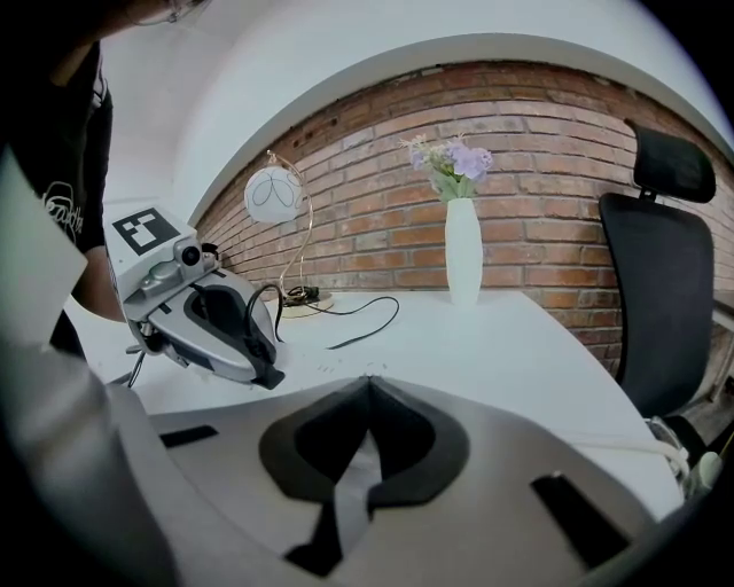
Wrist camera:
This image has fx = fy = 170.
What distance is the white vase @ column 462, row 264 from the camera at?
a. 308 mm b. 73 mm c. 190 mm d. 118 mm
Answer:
a.
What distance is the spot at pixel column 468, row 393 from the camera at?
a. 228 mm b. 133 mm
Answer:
b.
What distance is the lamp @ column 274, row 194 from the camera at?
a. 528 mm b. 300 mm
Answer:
b.
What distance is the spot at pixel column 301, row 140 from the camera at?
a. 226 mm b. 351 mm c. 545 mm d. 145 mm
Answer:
c.
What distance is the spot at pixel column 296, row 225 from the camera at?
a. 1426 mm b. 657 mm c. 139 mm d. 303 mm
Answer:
b.
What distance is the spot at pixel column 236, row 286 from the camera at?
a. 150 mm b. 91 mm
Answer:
a.
